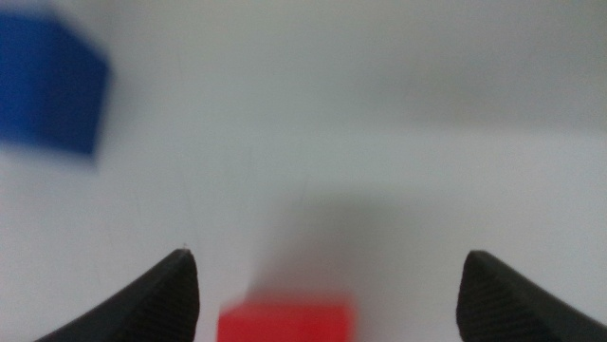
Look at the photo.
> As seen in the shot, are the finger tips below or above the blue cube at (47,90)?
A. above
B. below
B.
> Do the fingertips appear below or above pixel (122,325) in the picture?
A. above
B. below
A.
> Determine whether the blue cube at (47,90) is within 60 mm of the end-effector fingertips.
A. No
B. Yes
A.
